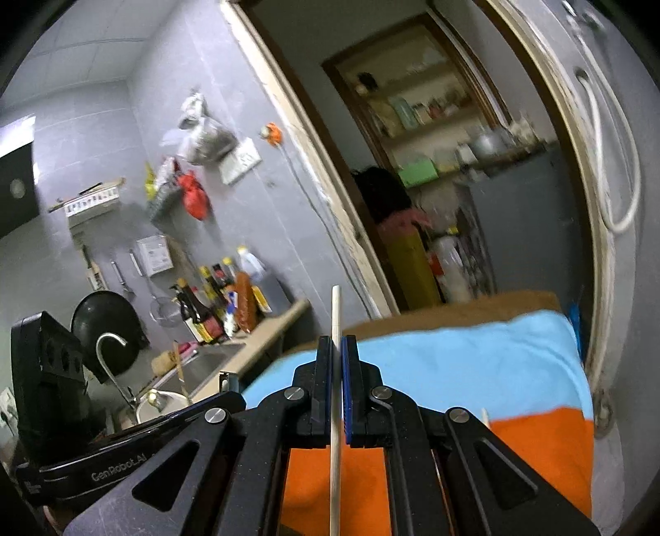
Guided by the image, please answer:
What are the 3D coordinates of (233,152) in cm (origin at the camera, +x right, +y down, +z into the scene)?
(-31.4, -40.1, 69.8)

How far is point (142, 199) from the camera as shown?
880mm

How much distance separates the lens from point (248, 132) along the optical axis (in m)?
0.656

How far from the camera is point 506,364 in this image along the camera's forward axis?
0.226m

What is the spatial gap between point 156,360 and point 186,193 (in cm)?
63.7

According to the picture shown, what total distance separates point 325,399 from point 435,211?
1.858 m

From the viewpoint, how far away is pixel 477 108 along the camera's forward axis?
126.6 cm

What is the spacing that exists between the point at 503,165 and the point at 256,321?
109.3 cm

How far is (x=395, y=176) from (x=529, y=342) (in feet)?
5.468

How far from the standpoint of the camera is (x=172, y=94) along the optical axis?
0.696 m

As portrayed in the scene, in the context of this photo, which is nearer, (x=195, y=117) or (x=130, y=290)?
(x=195, y=117)

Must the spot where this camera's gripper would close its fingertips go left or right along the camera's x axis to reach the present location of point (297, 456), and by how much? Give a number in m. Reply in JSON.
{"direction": "left", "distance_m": 0.042}

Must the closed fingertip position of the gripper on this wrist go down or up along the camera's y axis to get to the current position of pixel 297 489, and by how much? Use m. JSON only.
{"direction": "down", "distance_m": 0.192}

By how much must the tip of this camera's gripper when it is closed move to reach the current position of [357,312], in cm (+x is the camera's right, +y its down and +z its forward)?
(7.8, 7.0, 65.1)

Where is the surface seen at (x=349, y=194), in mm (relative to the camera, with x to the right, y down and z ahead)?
(50, -239, 702)

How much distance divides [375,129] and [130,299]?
1.829 metres

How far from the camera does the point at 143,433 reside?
8.0 centimetres

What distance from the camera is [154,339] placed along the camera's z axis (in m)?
0.815

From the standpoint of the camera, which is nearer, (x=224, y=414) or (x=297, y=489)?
(x=224, y=414)

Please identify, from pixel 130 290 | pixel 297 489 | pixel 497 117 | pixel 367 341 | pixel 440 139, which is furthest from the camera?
pixel 440 139

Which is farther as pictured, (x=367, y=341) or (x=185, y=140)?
(x=185, y=140)

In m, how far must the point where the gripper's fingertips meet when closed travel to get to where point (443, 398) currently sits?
0.191

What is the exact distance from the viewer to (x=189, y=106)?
611 millimetres

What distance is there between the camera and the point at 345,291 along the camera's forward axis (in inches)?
30.15

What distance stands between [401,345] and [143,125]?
146.3cm

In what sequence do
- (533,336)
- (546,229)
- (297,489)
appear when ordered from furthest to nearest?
1. (546,229)
2. (533,336)
3. (297,489)

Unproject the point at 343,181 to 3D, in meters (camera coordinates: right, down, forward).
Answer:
(0.035, -0.280, 0.696)
